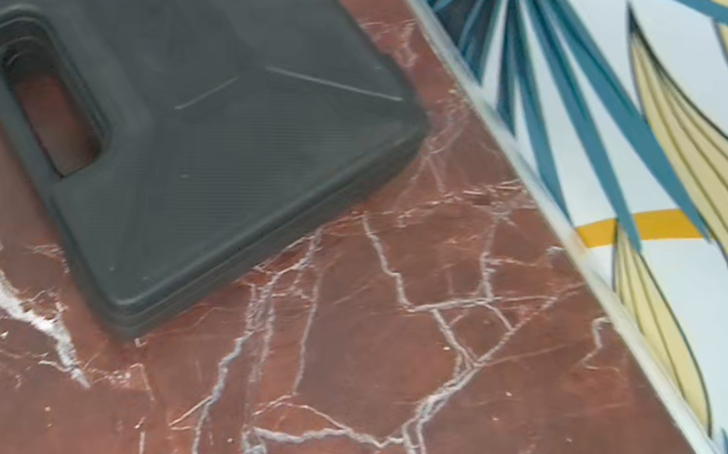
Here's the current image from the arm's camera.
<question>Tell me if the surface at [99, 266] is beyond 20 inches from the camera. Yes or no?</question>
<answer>no</answer>
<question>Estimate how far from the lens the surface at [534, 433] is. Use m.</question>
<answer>0.365 meters</answer>
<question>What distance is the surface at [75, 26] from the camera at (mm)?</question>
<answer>288 millimeters</answer>
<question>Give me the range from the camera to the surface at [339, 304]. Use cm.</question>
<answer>35.4 centimeters</answer>
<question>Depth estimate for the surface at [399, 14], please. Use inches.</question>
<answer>17.2 inches</answer>
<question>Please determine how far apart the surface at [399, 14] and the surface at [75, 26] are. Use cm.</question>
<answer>22.3 centimeters</answer>
